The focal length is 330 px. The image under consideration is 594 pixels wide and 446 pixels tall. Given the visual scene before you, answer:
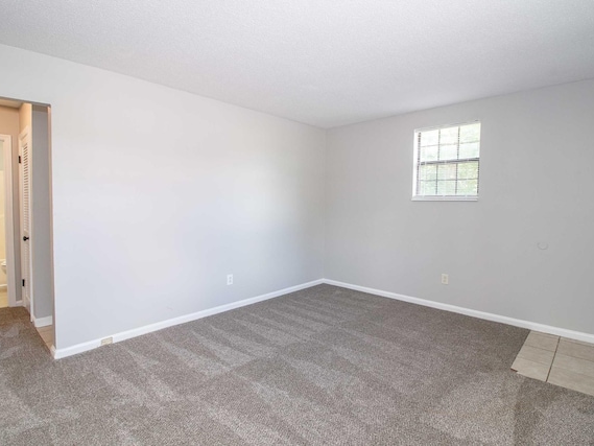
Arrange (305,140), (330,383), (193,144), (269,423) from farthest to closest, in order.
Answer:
(305,140) > (193,144) > (330,383) > (269,423)

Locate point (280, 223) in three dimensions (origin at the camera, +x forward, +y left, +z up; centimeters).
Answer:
(468, 23, 0)

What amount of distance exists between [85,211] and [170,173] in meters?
0.86

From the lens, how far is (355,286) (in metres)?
5.00

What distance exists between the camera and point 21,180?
3983 mm

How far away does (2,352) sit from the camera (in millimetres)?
2899

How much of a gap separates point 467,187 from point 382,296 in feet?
5.94

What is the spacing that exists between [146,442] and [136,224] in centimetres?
198

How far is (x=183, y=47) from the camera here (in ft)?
8.20

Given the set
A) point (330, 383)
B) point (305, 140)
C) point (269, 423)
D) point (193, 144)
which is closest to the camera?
point (269, 423)

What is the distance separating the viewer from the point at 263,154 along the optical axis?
4.39m

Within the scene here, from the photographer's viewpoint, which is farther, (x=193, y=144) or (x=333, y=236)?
(x=333, y=236)

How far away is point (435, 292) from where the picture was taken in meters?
4.18

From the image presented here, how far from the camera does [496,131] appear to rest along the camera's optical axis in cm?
362

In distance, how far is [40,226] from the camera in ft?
11.6

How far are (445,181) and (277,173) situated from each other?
216 centimetres

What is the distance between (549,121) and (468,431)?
9.91ft

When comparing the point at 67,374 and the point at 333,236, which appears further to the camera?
the point at 333,236

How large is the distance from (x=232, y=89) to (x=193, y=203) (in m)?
1.27

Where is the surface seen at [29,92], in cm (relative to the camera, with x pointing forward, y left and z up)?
(262, 208, 102)

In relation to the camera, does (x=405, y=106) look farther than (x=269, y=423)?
Yes

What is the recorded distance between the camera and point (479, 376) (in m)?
2.52

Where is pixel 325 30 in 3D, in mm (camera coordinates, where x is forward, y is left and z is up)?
(2235, -189, 1288)
